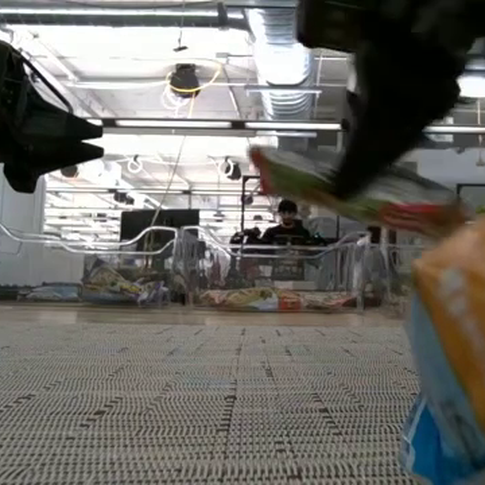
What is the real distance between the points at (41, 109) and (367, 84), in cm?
34.1
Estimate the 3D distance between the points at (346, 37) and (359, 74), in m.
0.048
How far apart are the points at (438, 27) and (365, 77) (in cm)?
4.4
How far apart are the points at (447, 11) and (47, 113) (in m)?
0.384
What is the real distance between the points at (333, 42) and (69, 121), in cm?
28.7
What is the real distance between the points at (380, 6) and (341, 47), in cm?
4.5
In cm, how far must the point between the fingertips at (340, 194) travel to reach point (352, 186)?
1.2
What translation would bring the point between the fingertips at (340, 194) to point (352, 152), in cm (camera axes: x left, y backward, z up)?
-0.5, 1.2, 2.2
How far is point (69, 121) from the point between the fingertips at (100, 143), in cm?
4.1
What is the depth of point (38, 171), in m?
0.469
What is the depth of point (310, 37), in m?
0.285
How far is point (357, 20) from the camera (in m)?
0.262
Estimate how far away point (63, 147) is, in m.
0.475
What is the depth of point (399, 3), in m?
0.240
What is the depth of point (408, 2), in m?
0.241
